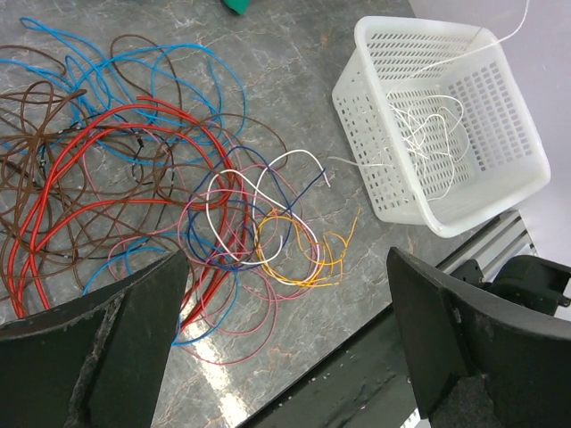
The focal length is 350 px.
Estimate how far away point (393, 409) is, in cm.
40.7
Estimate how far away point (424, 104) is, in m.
0.585
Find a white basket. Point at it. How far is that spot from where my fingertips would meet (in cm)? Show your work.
Where the fingertips would meet: pixel (286, 259), depth ≈ 14.9 cm
White basket: pixel (504, 165), depth ≈ 58.4 cm
Forward = object depth - fingertip depth = 58.4 - 14.9 = 43.5 cm
Right of the fingertips ≈ 36.2 cm
Down from the fingertips ≈ -10.3 cm
Straight-line distance = sqrt(forward^2 + right^2 + down^2) = sqrt(43.5^2 + 36.2^2 + (-10.3)^2) = 57.5 cm
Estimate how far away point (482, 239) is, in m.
0.593
